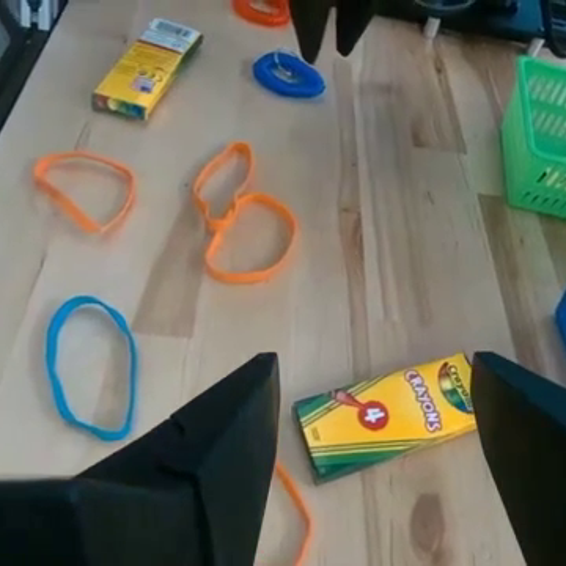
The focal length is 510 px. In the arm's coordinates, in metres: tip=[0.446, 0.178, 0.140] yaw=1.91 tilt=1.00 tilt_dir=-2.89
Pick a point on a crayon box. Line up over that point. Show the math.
Crayon box: at (387, 414)
Spot straight below the gripper: (316, 517)
Gap right in the picture ≈ 0.033 m
Gap up in the picture ≈ 0.046 m
Picture right, in the arm's axes = (cos(yaw), sin(yaw)) = (cos(1.91), sin(1.91)) = (-0.333, 0.943)
Picture up, in the arm's axes = (-sin(yaw), cos(yaw)) = (-0.943, -0.333)
Move = gap right × picture right + gap up × picture up = 0.033 × (-0.333, 0.943) + 0.046 × (-0.943, -0.333) = (-0.054, 0.016) m
Goal = tip + move = (0.446, 0.178) + (-0.054, 0.016) = (0.392, 0.194) m
Distance to move = √((-0.054)² + 0.016²) = 0.056 m
Already lined up (within 0.02 m)? 0.056 ≥ 0.02, so no
